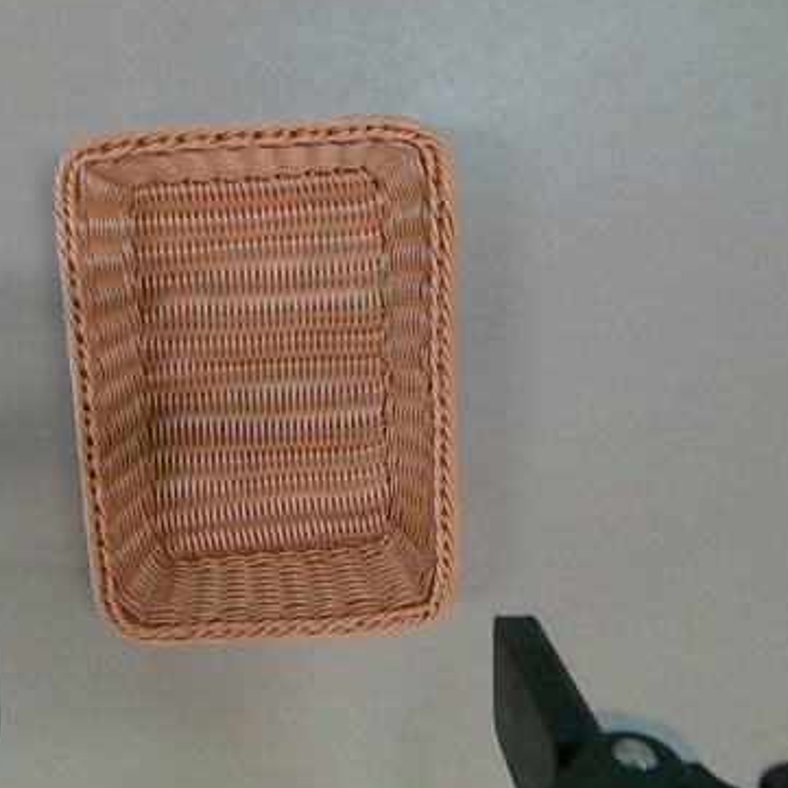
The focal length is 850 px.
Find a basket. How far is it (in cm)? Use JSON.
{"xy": [256, 273], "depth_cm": 58.4}
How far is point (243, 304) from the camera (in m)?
0.588
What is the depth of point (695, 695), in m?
0.646
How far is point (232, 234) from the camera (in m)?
0.578
